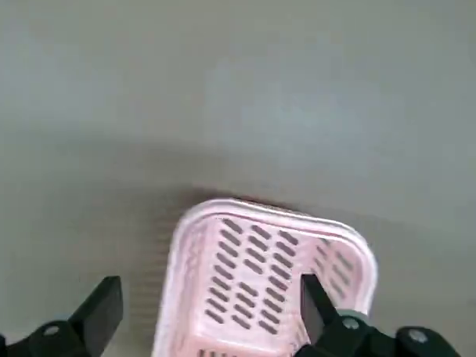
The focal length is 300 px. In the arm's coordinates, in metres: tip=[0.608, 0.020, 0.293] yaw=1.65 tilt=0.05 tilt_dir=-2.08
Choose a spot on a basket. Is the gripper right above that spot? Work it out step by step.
Basket: at (240, 255)
Going straight down, the gripper lands at: (227, 215)
Error right in the image ≈ 0.009 m
Error up in the image ≈ -0.097 m
Image right, in the arm's axes = (cos(yaw), sin(yaw)) = (cos(1.65), sin(1.65)) = (-0.079, 0.997)
Image up, in the arm's axes = (-sin(yaw), cos(yaw)) = (-0.997, -0.079)
Move = error right × image right + error up × image up = 0.009 × (-0.079, 0.997) + (-0.097) × (-0.997, -0.079) = (0.096, 0.017) m
New position = tip + move = (0.608, 0.020) + (0.096, 0.017) = (0.704, 0.037) m
Distance to move = √(0.096² + 0.017²) = 0.097 m
Lined up (within 0.02 m)? 0.097 ≥ 0.02, so no
